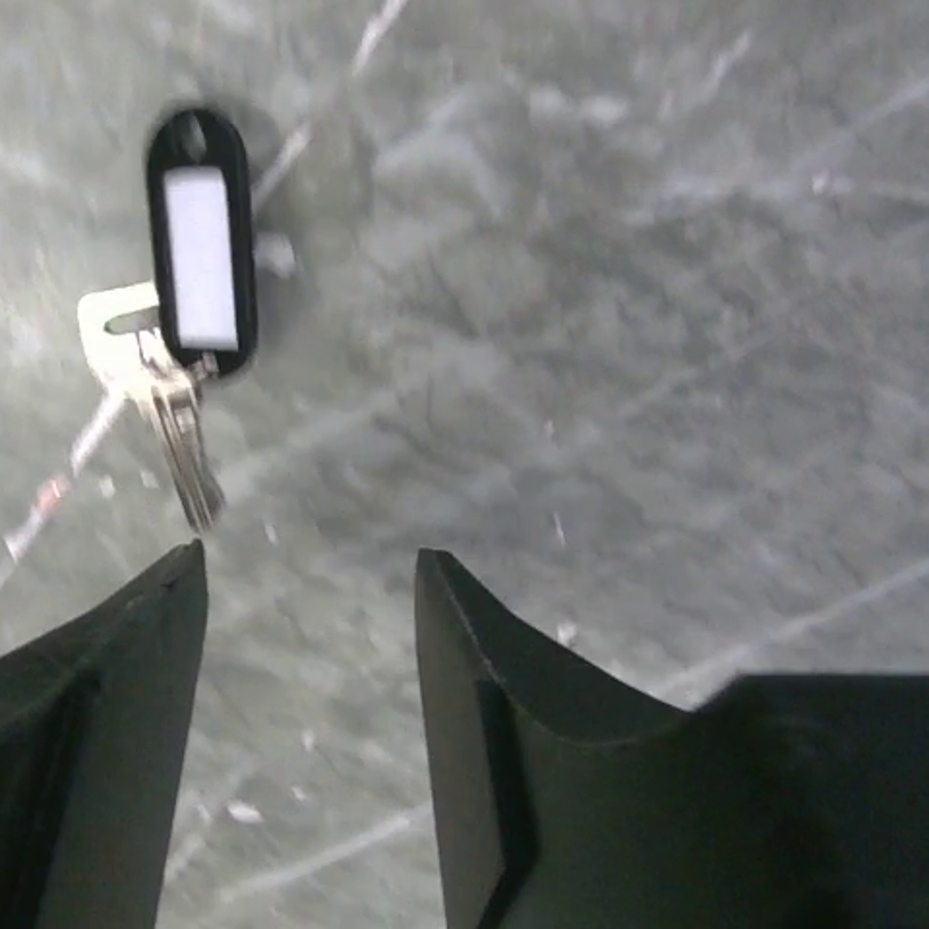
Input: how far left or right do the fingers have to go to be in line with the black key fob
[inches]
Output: 0.8 inches to the left.
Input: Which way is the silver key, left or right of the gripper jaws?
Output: Left.
